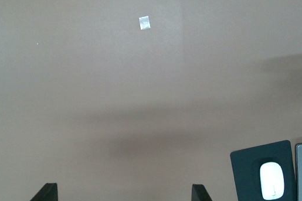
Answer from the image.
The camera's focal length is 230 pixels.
The depth of the white mouse at pixel (271,181) is 61 cm.
A gripper closing on the white mouse at pixel (271,181) needs an opening of about 6 cm.
